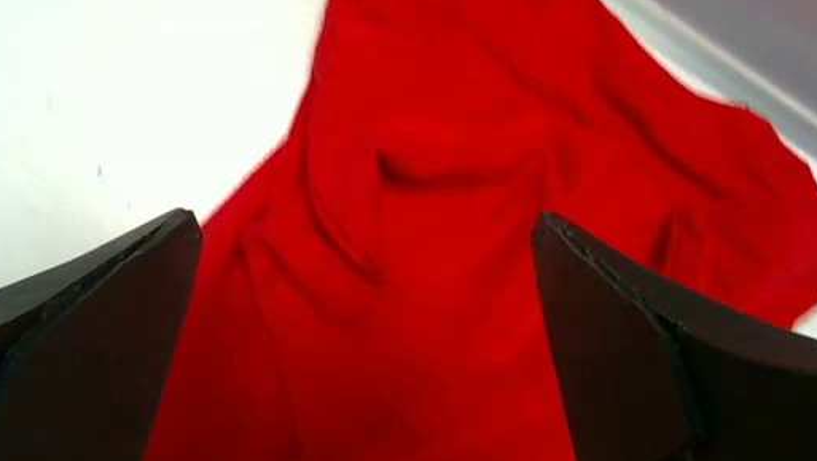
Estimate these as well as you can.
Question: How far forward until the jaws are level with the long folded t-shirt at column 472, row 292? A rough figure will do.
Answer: About 4 cm.

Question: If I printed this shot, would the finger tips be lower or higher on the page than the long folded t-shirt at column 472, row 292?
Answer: Higher.

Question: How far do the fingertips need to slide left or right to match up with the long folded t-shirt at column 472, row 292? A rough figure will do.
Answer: Right: 4 cm.

